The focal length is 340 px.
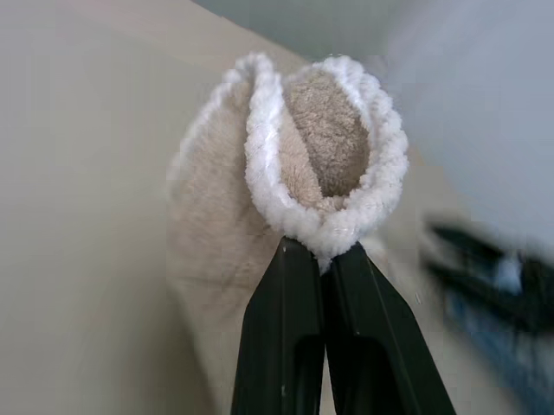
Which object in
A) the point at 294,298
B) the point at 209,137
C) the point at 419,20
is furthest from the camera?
the point at 419,20

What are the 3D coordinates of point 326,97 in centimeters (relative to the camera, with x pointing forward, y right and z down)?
(10.7, 1.5, -3.5)

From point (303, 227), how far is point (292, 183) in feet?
0.074

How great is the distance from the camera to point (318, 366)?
0.063 metres

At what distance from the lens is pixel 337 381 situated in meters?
0.069

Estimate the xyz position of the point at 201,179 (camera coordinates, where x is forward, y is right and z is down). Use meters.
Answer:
(0.114, -0.025, -0.010)

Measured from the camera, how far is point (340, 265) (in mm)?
71

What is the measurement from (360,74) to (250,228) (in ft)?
0.192

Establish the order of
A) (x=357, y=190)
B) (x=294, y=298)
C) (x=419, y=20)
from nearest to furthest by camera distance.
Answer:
(x=294, y=298), (x=357, y=190), (x=419, y=20)

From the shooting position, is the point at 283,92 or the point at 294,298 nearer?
the point at 294,298

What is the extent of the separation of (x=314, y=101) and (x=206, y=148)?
0.127 feet

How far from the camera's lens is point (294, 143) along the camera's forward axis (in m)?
0.105

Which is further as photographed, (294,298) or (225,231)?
(225,231)

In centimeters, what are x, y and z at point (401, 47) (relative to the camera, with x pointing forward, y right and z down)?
(87.2, 31.9, -41.6)

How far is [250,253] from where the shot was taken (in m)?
0.106

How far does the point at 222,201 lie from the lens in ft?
0.360

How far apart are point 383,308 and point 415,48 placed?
965 millimetres

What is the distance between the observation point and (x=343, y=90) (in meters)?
0.104

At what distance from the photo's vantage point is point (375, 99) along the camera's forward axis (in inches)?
3.96

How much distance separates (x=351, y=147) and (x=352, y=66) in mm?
26

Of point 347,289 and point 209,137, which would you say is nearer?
point 347,289

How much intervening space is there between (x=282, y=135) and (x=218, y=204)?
0.099 feet

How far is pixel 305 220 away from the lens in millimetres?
78
